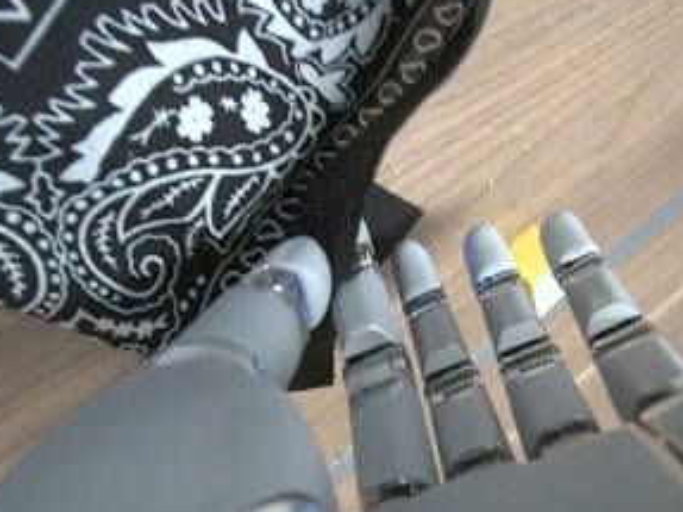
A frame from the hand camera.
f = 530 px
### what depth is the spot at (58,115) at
around 13.8 cm

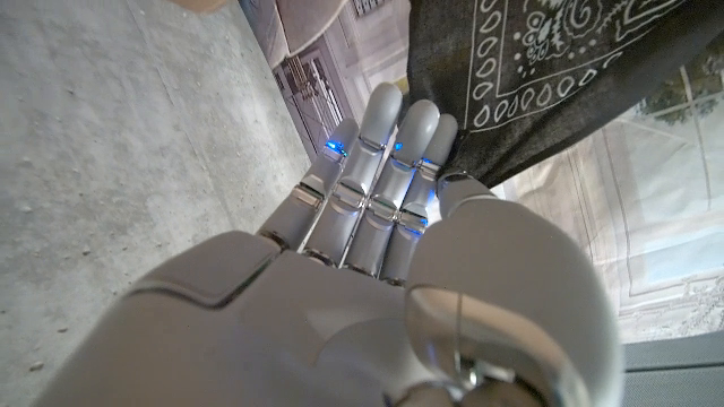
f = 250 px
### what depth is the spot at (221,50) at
around 51.4 cm

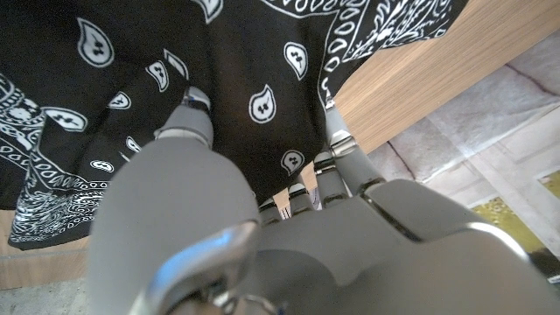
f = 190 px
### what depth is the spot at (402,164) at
around 37.4 cm

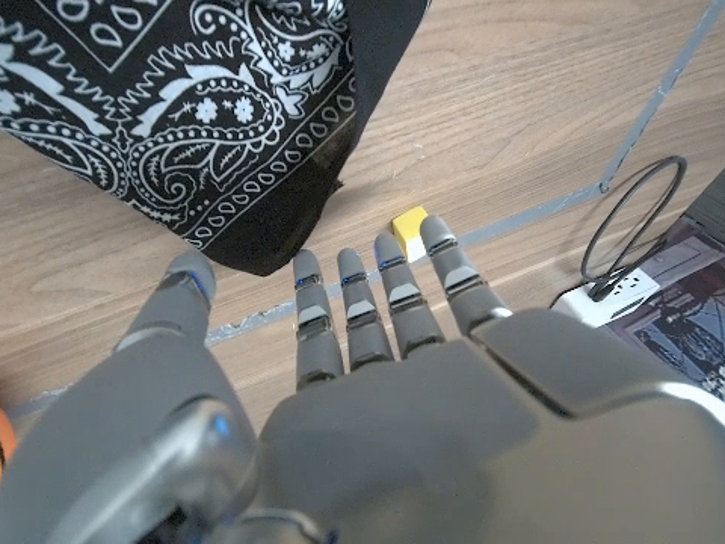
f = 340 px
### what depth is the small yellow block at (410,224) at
around 27.0 cm

